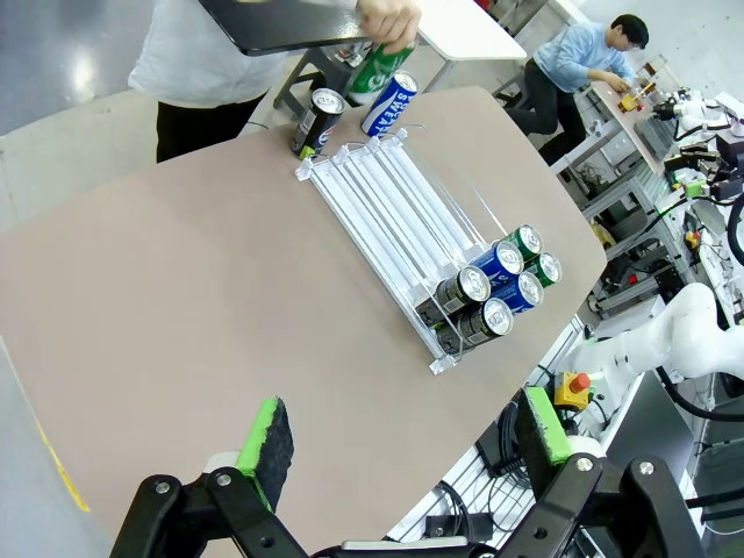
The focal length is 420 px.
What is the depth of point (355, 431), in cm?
52.7
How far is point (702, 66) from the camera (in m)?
2.43
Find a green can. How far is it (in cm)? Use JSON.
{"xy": [546, 267], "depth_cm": 61.1}
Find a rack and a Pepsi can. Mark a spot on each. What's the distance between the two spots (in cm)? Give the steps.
Rack: at (407, 223), depth ≈ 69.8 cm
Pepsi can: at (523, 293), depth ≈ 56.3 cm
Gap across the image ≈ 19.0 cm
Depth gap = 69.8 - 56.3 = 13.5 cm
Straight-line distance = √(gap across the image² + depth gap²) = √(19.0² + 13.5²) = 23.3 cm
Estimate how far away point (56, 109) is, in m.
1.34
